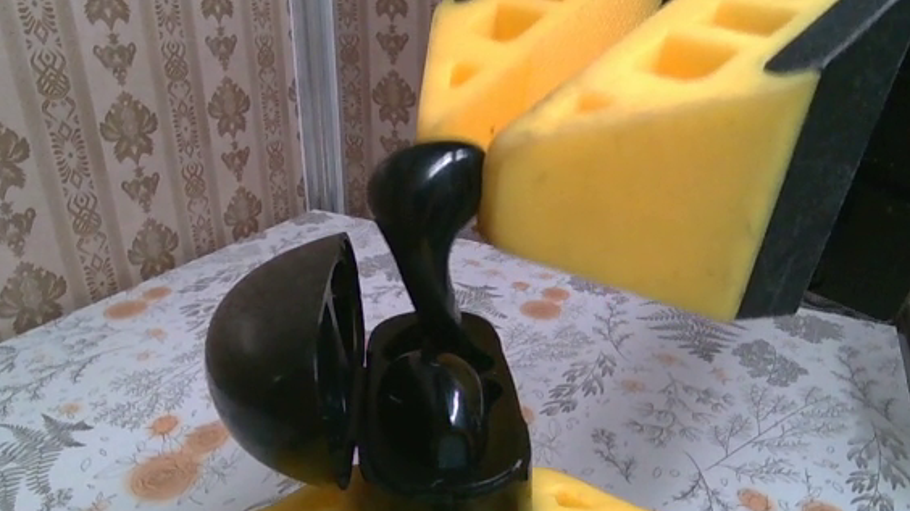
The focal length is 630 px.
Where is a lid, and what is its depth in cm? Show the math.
Position in the image: (288, 326)
Edge pixels: (205, 346), (361, 363)
Size in the image = sqrt((361 - 205)^2 + (363 - 346)^2) = 157 px
Real size ≈ 1.8 cm
Distance from the camera = focal length * real size / size in the image = 630 * 1.8 / 157 = 7.2 cm
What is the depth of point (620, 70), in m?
0.078
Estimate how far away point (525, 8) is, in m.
0.097
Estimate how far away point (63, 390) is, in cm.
49.2
